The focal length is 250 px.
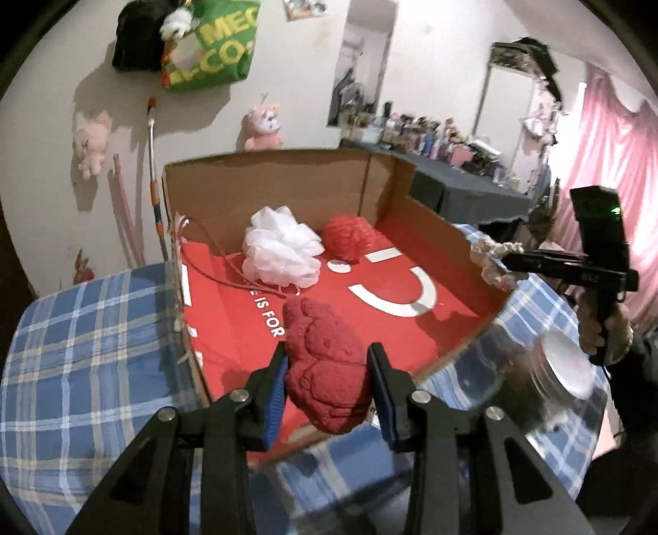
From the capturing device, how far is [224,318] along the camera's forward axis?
0.222 m

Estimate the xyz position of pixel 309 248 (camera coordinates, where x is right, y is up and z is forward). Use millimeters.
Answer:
(-23, 42, 281)

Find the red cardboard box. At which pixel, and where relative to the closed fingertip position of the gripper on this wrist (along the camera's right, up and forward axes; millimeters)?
(230, 296), offset (-110, 22, 137)

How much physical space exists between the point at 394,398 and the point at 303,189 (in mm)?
304

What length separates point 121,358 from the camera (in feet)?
0.593

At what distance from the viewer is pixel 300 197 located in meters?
0.330

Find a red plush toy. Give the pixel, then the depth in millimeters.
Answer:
(324, 362), 98 millimeters

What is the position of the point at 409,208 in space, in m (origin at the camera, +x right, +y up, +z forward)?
(0.134, 0.129, 0.393)

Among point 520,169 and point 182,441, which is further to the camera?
point 520,169

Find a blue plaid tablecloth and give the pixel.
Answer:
[82,337]

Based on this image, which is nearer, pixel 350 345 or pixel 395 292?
pixel 350 345

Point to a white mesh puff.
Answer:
(279, 251)

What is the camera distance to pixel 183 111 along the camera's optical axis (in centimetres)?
70.3

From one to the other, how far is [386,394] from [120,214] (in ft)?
4.083

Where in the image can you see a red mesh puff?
(350, 238)

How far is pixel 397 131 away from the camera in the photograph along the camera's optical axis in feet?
3.470

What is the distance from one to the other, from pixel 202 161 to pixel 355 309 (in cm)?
24.2

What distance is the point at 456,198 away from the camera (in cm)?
79.8

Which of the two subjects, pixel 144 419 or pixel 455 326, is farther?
pixel 455 326

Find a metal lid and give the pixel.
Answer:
[569, 365]

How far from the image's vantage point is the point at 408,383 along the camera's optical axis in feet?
0.283

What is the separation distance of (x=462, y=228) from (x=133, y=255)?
1337 millimetres

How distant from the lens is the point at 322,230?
1.272 feet
